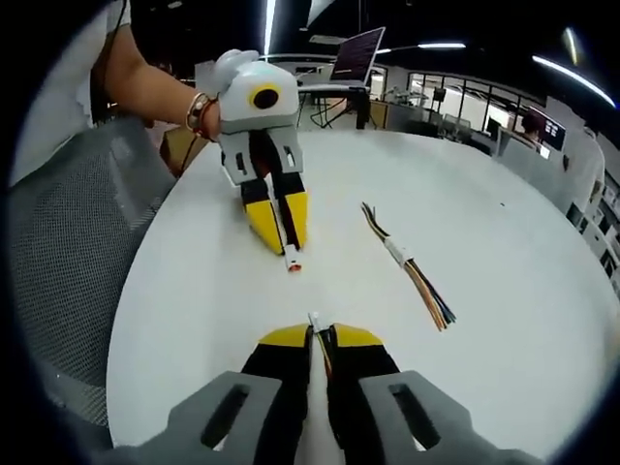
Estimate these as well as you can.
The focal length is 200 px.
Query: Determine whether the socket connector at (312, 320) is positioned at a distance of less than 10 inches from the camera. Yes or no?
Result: Yes.
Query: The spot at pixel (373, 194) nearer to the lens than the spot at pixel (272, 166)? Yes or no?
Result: No.
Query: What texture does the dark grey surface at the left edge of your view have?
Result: It has a fine mesh texture.
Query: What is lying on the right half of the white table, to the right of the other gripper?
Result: It is a short bundle of coloured wires.
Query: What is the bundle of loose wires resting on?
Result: The white table.
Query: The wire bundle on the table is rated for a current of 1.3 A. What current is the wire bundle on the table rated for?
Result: The wire bundle is rated for 1.3 A.
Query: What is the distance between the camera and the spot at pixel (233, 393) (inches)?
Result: 1.8
